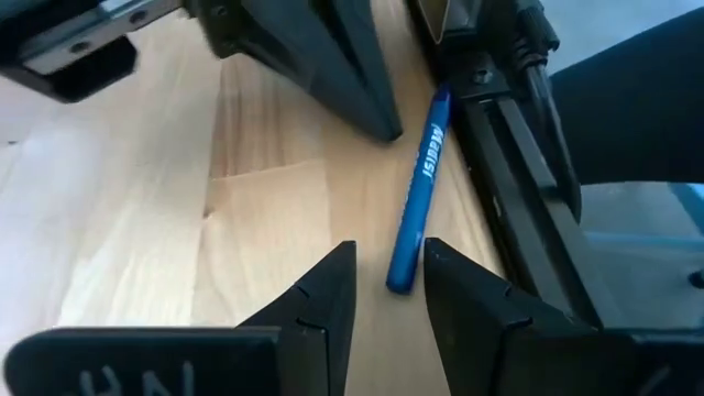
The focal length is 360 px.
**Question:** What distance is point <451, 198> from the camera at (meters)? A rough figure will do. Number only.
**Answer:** 0.12

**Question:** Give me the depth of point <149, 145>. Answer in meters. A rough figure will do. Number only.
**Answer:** 0.14

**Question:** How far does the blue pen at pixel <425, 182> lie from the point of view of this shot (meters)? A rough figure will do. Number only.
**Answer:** 0.12

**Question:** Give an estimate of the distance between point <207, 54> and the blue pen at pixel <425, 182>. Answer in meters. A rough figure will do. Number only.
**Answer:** 0.12

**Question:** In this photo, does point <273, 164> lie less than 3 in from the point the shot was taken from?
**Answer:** No

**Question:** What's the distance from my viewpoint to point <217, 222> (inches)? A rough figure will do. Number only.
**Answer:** 5

